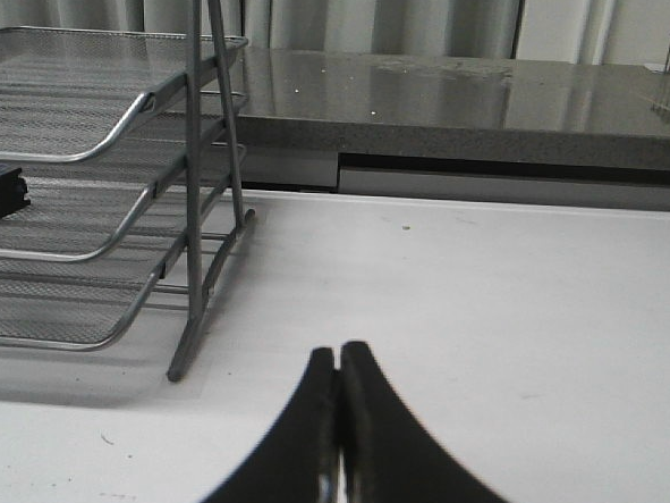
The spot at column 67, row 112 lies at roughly thirty-eight centimetres from the camera.
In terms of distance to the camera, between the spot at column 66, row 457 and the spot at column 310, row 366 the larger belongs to the spot at column 66, row 457.
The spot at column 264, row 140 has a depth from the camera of sixty-seven centimetres.
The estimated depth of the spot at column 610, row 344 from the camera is forty-four centimetres.
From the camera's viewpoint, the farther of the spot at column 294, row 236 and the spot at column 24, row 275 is the spot at column 294, row 236.
